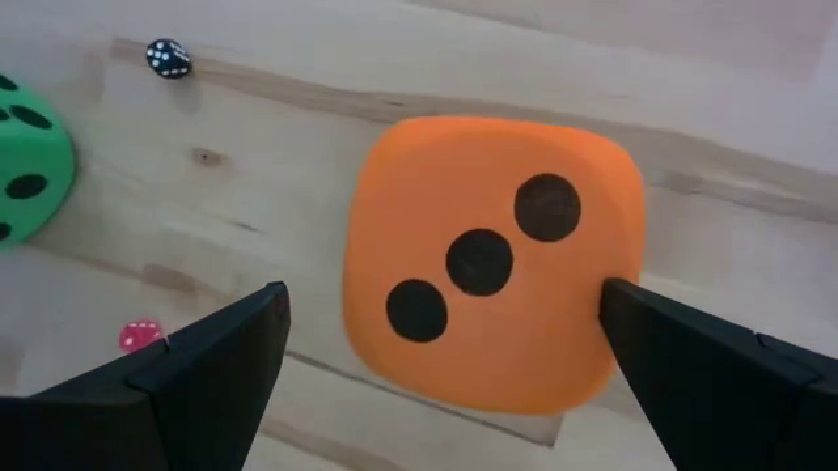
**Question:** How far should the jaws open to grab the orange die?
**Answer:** 0.069 metres.

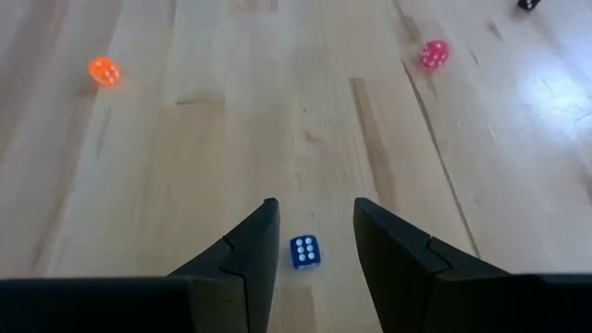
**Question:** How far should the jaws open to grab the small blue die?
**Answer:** 0.014 metres.

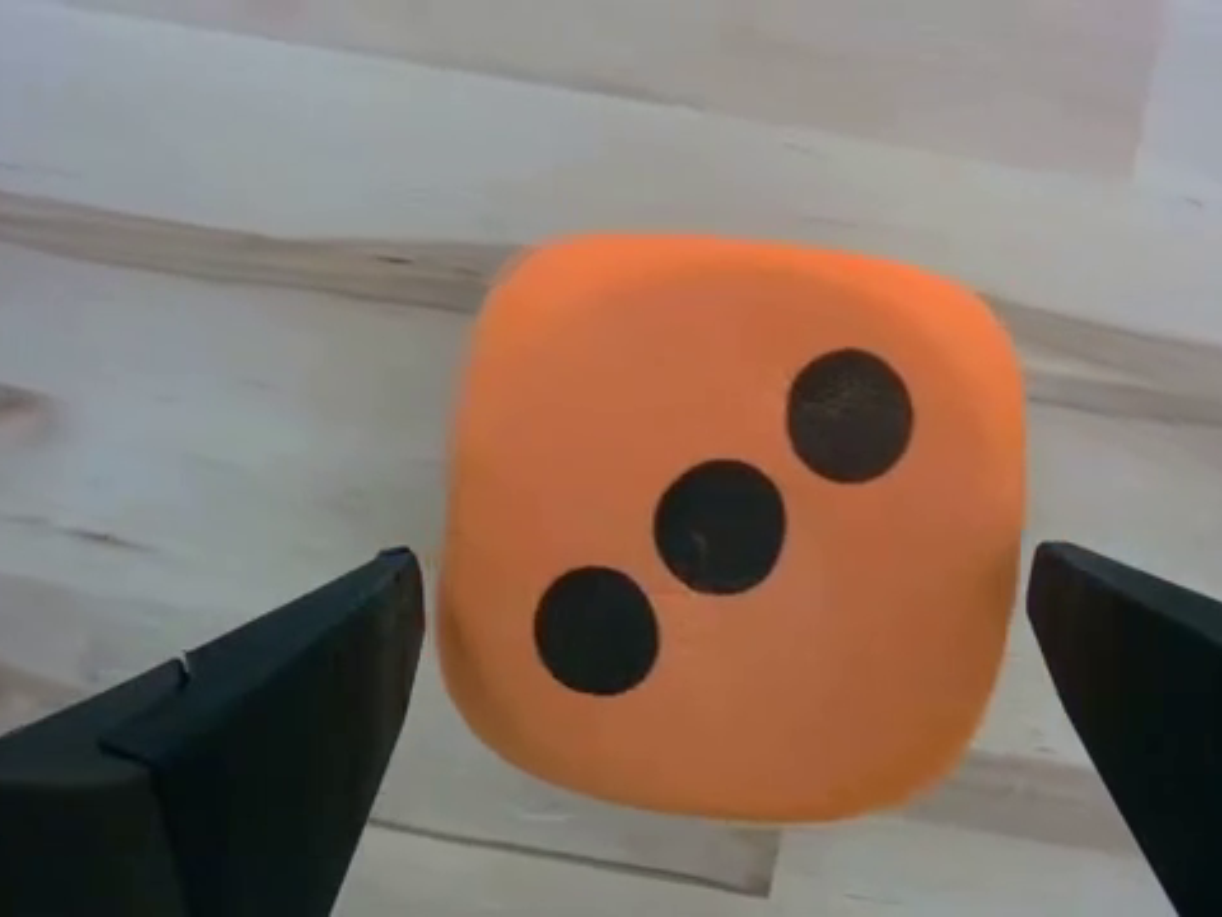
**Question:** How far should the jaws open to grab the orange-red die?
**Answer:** 0.076 metres.

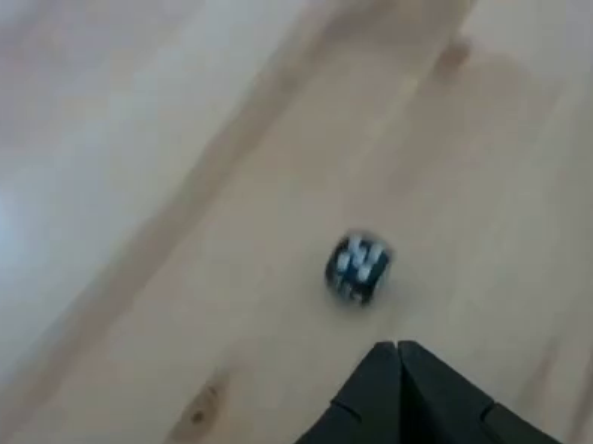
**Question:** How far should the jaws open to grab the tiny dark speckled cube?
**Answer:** 0.015 metres.

